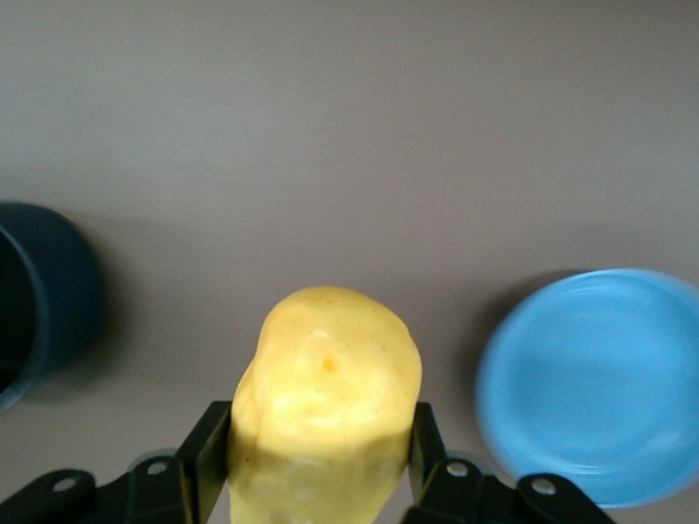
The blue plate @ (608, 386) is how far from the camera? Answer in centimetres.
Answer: 38.4 cm
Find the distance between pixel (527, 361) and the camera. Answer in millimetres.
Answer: 384 mm
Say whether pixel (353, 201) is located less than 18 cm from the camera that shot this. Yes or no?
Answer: No
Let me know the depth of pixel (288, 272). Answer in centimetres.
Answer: 40.0 cm
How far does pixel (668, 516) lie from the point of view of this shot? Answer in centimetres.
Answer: 39.7 cm
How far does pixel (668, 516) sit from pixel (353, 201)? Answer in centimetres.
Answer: 38.7 cm
